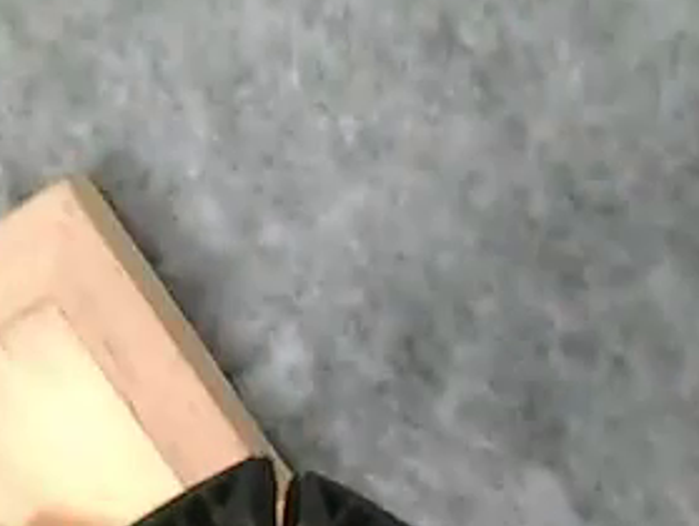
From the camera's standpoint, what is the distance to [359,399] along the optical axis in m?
0.14

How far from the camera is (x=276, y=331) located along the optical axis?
0.14 m

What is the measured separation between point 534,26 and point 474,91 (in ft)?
0.03

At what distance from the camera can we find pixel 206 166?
137mm

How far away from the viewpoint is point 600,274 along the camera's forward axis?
0.14 m

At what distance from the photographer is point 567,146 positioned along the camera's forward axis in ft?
0.45

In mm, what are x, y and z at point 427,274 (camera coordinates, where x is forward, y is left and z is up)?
(140, -10, -1)

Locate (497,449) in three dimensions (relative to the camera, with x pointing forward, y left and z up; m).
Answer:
(0.144, -0.019, -0.024)

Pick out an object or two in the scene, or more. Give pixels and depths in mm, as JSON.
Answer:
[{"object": "tray", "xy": [151, 314], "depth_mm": 133}]

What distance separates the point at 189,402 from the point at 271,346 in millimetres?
13

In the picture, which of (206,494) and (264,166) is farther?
(264,166)

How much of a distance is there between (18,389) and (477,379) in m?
0.06

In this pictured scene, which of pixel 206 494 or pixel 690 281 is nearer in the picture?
pixel 206 494

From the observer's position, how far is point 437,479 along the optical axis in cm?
14.4

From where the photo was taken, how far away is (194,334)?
136 mm

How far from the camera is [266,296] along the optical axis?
0.14 m

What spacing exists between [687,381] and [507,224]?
0.03m
